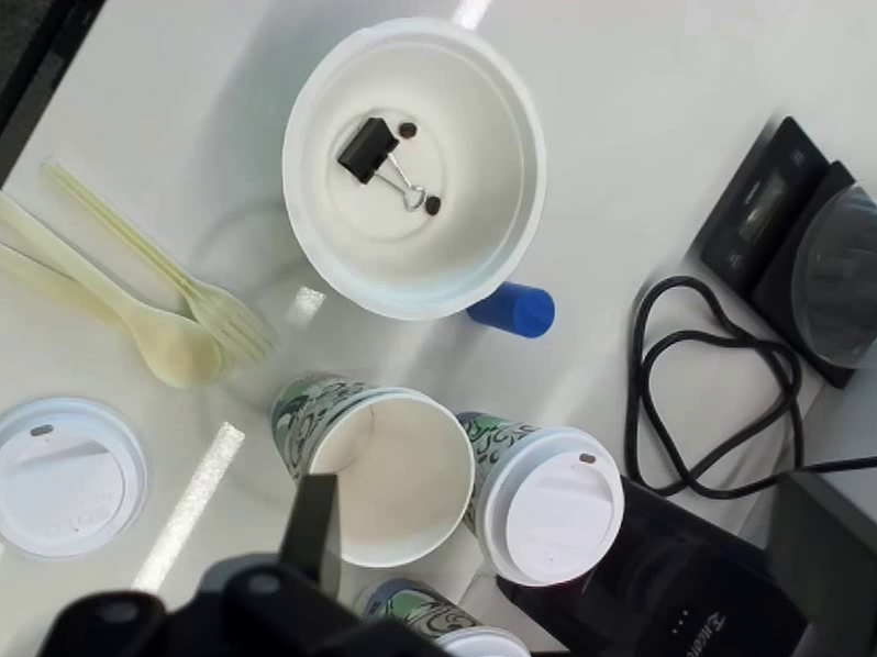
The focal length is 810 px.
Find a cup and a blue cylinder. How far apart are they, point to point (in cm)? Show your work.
Cup: pixel (542, 518), depth ≈ 43.1 cm
Blue cylinder: pixel (518, 309), depth ≈ 46.9 cm
Difference across the image ≈ 11.6 cm
Depth difference = 46.9 - 43.1 = 3.8 cm
Straight-line distance = sqrt(difference across the image^2 + depth difference^2) = sqrt(11.6^2 + 3.8^2) = 12.2 cm
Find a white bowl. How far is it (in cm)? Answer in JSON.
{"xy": [410, 262], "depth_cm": 48.6}
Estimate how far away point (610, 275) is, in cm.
56.3
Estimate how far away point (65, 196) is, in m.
0.41
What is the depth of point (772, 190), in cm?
57.8
